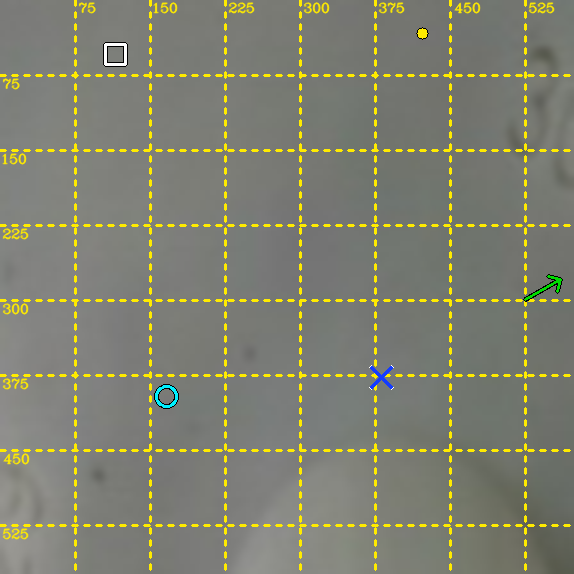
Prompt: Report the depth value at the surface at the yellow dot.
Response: About 3.8 in from the camera.

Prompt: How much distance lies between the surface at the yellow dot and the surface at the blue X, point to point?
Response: My estimate is 1.0 in.

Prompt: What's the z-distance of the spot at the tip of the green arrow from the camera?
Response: Roughly 4.0 in from the viewpoint.

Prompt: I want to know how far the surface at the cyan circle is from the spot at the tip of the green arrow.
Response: roughly 2.0 in

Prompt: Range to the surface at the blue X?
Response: Roughly 4.1 in from the viewpoint.

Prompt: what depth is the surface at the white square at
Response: 3.8 in.

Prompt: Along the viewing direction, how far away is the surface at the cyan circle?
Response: Maybe 4.1 in.

